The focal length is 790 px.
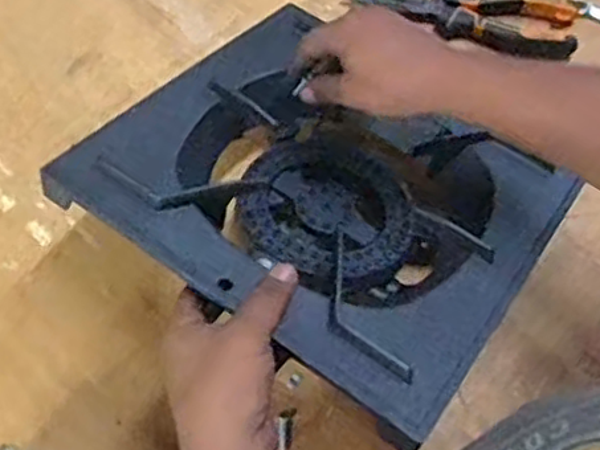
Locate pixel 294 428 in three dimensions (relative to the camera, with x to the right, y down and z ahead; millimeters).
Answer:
(-4, 149, 587)

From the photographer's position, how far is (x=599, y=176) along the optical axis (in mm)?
492

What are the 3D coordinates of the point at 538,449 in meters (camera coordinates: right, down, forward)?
(0.108, 0.102, 0.366)

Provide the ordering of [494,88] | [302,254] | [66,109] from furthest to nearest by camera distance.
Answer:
[66,109] > [302,254] > [494,88]

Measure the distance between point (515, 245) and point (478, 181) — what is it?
77mm

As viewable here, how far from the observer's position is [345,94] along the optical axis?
1.831 feet

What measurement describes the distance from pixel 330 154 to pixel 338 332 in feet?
0.659

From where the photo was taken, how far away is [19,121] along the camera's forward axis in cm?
68.2

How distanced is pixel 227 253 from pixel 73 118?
10.06 inches

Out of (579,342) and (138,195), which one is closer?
(138,195)

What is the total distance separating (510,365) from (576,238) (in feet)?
0.393

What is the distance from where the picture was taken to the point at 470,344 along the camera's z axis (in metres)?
0.486

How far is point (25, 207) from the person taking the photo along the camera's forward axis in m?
0.650

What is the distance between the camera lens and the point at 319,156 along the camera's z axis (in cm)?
63.1

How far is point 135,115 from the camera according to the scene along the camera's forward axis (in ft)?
1.841

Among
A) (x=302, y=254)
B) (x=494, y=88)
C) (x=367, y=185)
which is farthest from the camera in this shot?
(x=367, y=185)

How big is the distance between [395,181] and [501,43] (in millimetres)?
186

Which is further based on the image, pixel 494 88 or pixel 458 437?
pixel 458 437

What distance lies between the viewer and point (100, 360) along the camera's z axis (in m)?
0.608

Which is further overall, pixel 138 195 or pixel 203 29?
pixel 203 29

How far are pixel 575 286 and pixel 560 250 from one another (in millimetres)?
31

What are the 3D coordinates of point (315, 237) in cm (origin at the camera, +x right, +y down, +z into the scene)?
(1.2, 0.9, 57.7)

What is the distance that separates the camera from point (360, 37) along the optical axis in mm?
557
